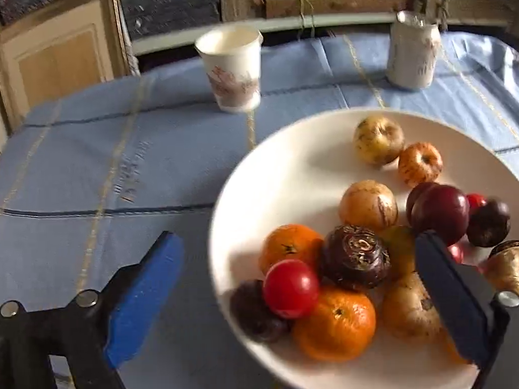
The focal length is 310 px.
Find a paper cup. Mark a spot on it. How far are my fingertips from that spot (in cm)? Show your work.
Where the fingertips would meet: at (297, 232), depth ≈ 13.1 cm
Paper cup: at (236, 66), depth ≈ 31.3 cm
Ahead = object depth - fingertip depth = 31.3 - 13.1 = 18.2 cm
Right of the fingertips ≈ -6.4 cm
Down from the fingertips ≈ -12.5 cm
Distance = √(ahead² + right² + down²) = √(18.2² + (-6.4)² + (-12.5)²) = 23.0 cm
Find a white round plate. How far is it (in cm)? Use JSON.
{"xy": [295, 177], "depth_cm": 26.4}
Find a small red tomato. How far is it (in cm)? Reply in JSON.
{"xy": [292, 282], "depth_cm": 14.7}
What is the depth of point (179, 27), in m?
1.091
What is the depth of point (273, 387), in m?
0.153
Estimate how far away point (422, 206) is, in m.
0.176
